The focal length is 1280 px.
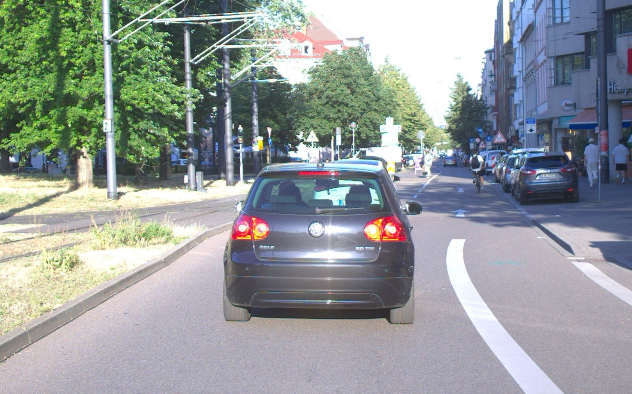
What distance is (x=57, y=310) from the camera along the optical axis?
37.6 ft

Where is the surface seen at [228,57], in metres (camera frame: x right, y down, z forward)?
(-3.75, -5.99, 55.29)

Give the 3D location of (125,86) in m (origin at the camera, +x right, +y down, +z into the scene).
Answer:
(-6.29, -3.64, 42.32)

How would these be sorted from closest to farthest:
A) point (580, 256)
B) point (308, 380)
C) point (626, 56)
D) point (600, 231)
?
point (308, 380), point (580, 256), point (600, 231), point (626, 56)

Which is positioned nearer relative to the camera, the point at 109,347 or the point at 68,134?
the point at 109,347

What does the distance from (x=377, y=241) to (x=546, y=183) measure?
28697 mm

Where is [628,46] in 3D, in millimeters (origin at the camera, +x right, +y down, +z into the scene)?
(11363, -5455, 46882)

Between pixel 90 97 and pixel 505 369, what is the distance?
1410 inches

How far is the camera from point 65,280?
14.7 m

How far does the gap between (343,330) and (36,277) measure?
509cm

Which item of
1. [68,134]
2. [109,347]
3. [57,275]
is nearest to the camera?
[109,347]

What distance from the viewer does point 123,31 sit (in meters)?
42.7

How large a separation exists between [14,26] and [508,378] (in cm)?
3777

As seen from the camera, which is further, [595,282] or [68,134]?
[68,134]

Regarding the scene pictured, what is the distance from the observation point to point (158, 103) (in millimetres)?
42857

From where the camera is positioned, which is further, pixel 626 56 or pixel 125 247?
pixel 626 56

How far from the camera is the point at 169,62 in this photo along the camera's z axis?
45158mm

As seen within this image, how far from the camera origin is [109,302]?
12.9 meters

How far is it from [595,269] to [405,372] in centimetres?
839

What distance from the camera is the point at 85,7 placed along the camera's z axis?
43.1 metres

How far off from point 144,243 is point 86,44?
2422 centimetres

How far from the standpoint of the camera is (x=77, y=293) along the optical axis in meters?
13.2

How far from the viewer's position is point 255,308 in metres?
10.6
